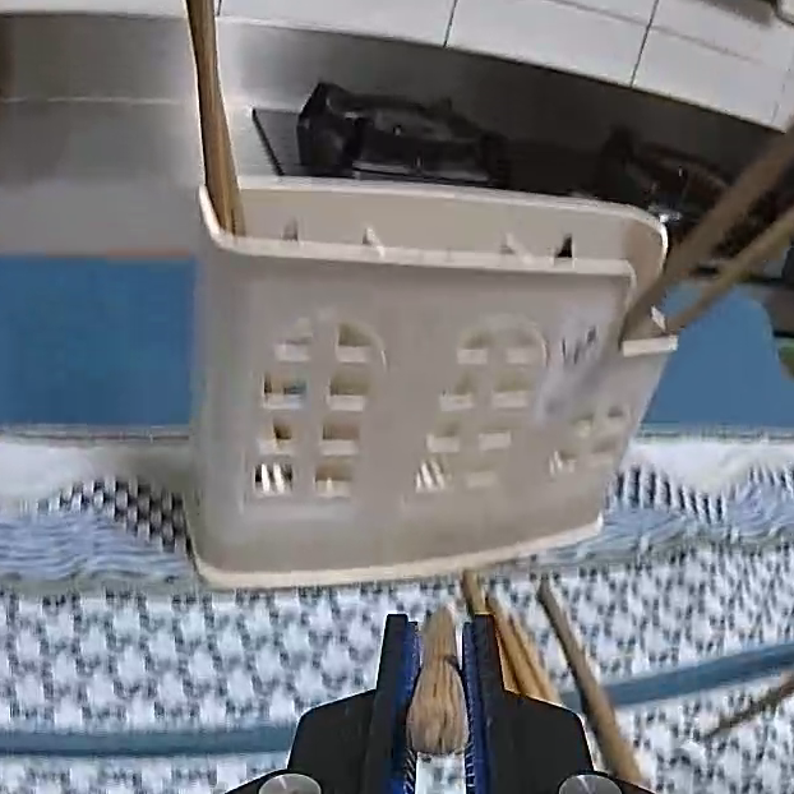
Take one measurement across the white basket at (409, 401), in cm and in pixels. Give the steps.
Actual size ≈ 15.6 cm
Edges: (426, 572), (439, 189)
Size in pixels = √((439 − 426)² + (572 − 189)²) = 383 px
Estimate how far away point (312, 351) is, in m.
0.248
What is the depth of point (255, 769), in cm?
24.1
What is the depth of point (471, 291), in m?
0.251
